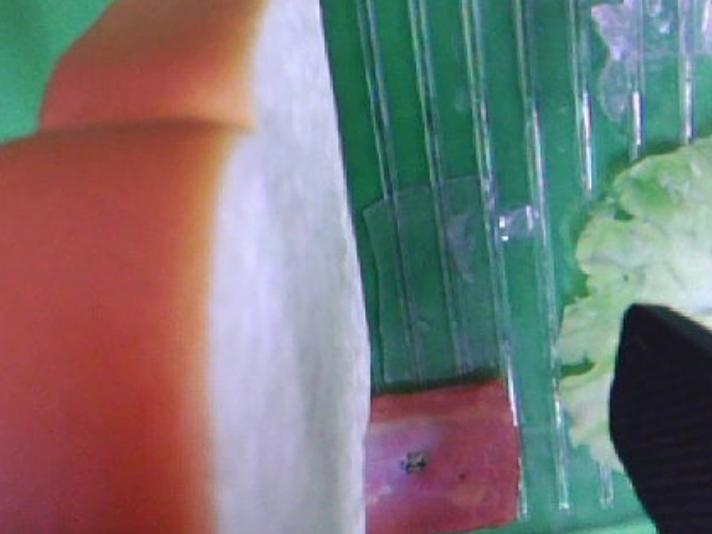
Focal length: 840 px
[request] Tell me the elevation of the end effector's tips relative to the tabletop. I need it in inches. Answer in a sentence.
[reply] The fingertips are 2.9 inches off the tabletop.
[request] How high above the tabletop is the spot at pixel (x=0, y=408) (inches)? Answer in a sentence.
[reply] Relative to the tabletop, the height of the spot at pixel (x=0, y=408) is 5.0 inches.
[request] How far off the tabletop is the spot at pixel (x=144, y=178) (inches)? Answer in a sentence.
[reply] The spot at pixel (x=144, y=178) is 4.6 inches above the tabletop.
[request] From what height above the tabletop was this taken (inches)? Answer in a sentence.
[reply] The lens's height over the tabletop is 7.0 inches.
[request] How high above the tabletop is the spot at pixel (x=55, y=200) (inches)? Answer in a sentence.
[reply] The spot at pixel (x=55, y=200) is 4.7 inches above the tabletop.
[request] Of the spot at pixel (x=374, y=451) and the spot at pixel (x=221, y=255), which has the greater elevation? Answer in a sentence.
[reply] The one that's higher is the spot at pixel (x=221, y=255).
